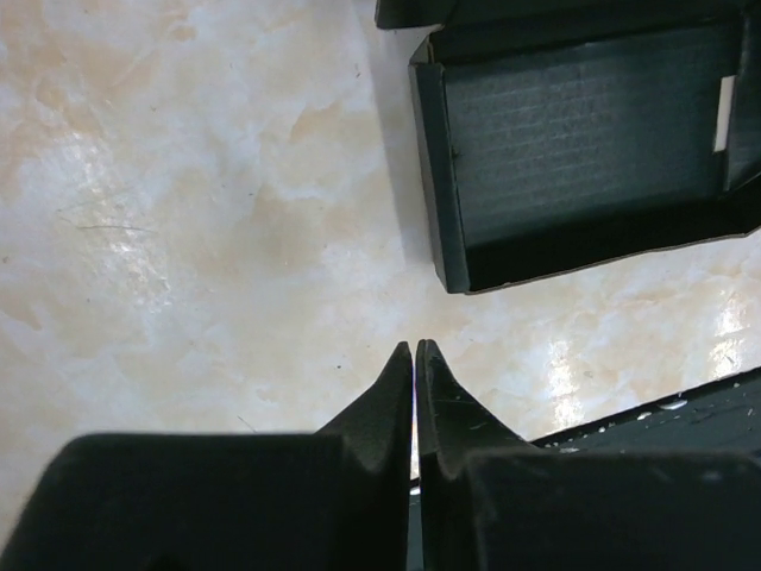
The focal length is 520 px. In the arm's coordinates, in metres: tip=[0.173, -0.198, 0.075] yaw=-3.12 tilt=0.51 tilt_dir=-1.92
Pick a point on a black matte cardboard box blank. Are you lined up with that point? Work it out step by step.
Black matte cardboard box blank: pixel (634, 124)
Going straight down, the gripper lands at: (384, 270)
Offset right in the picture ≈ 0.100 m
Offset up in the picture ≈ 0.057 m
Picture right, in the arm's axes = (cos(yaw), sin(yaw)) = (cos(-3.12), sin(-3.12)) = (-1.000, -0.022)
Picture up, in the arm's axes = (-sin(yaw), cos(yaw)) = (0.022, -1.000)
Move = offset right × picture right + offset up × picture up = 0.100 × (-1.000, -0.022) + 0.057 × (0.022, -1.000) = (-0.099, -0.059) m
Goal = tip + move = (0.173, -0.198) + (-0.099, -0.059) = (0.074, -0.257) m
Distance to move = √((-0.099)² + (-0.059)²) = 0.115 m
Lined up (within 0.02 m)? 0.115 ≥ 0.02, so no
